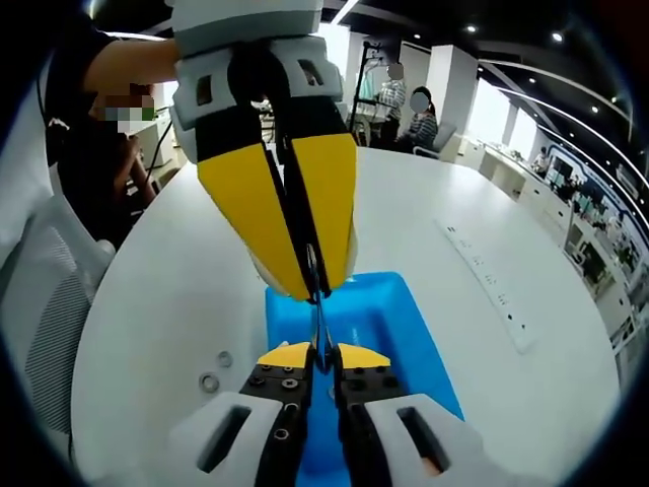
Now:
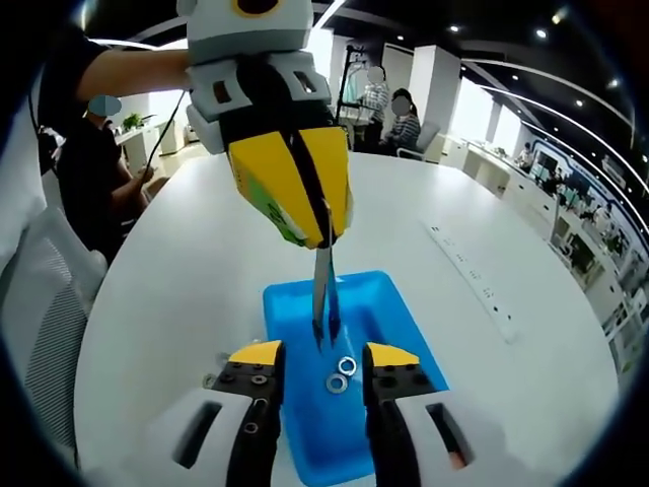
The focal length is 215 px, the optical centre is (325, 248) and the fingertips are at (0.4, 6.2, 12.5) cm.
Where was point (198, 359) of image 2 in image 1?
[197, 358]
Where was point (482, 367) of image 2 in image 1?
[492, 377]
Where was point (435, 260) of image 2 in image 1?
[451, 262]
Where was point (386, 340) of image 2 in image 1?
[396, 346]
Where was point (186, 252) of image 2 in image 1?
[190, 247]
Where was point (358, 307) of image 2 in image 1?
[369, 310]
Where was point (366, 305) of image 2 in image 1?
[378, 308]
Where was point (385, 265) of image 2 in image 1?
[399, 266]
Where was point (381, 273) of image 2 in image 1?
[395, 274]
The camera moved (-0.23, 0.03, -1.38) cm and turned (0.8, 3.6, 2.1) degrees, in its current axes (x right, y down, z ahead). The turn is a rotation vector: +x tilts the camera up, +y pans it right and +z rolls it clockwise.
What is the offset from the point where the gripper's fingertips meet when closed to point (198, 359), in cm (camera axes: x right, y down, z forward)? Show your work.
Same point in image 1: (197, 358)
Lens distortion: too large to triangulate
Depth ≈ 15.9 cm
Right of the camera ≈ -12.2 cm
Down from the camera ≈ 10.7 cm
Offset = (right, down, depth) - fingertips = (-12.2, 10.7, 15.9) - (0.4, 6.2, 12.5) = (-12.6, 4.5, 3.4) cm
Would the fingertips close on that exact spot? no
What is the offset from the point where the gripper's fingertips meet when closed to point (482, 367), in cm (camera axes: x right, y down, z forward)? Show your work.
Same point in image 1: (492, 377)
Lens distortion: too large to triangulate
Depth ≈ 17.3 cm
Right of the camera ≈ 18.5 cm
Down from the camera ≈ 14.2 cm
Offset = (right, down, depth) - fingertips = (18.5, 14.2, 17.3) - (0.4, 6.2, 12.5) = (18.1, 8.0, 4.8) cm
Would the fingertips close on that exact spot? no
